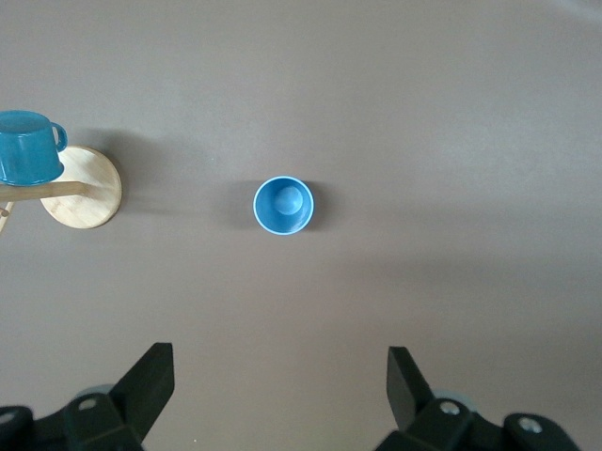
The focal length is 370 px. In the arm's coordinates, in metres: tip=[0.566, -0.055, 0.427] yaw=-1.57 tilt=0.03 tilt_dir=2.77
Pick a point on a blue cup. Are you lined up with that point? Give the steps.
Blue cup: pixel (30, 149)
Going straight down, the gripper lands at: (300, 237)
Error right in the image ~ -0.314 m
Error up in the image ~ 0.131 m
Image right, in the arm's axes = (cos(yaw), sin(yaw)) = (cos(-1.57), sin(-1.57)) = (0.001, -1.000)
Image up, in the arm's axes = (-sin(yaw), cos(yaw)) = (1.000, 0.001)
Move = error right * image right + error up * image up = -0.314 * (0.001, -1.000) + 0.131 * (1.000, 0.001) = (0.131, 0.314) m
Target = tip + move = (0.566, -0.055) + (0.131, 0.314) = (0.697, 0.259) m
Length of the move = sqrt(0.131**2 + 0.314**2) = 0.340 m
Lined up (within 0.02 m)? 0.340 >= 0.02, so no
